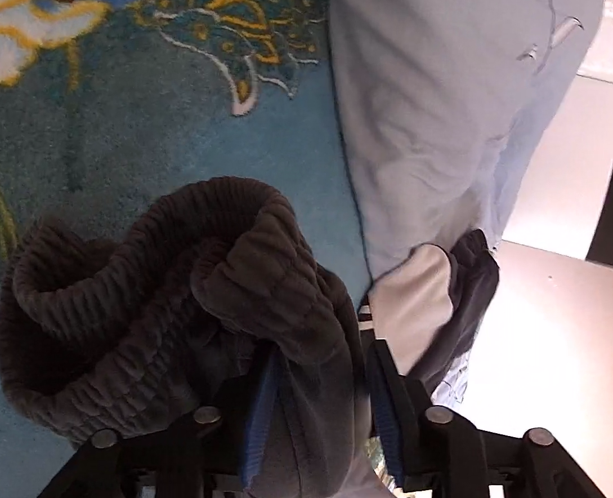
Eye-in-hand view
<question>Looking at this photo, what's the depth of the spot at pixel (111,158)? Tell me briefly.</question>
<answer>The estimated depth of the spot at pixel (111,158) from the camera is 130 millimeters.</answer>
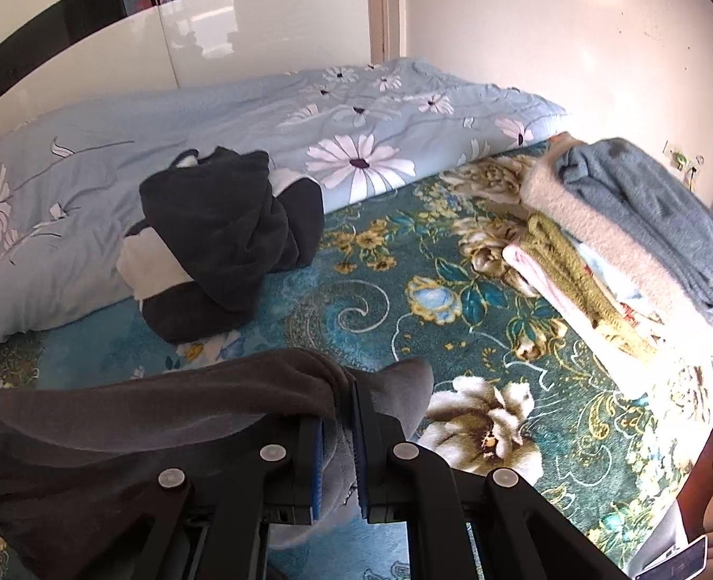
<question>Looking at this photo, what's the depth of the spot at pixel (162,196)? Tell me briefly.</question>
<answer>The estimated depth of the spot at pixel (162,196) from the camera is 457 millimeters.</answer>
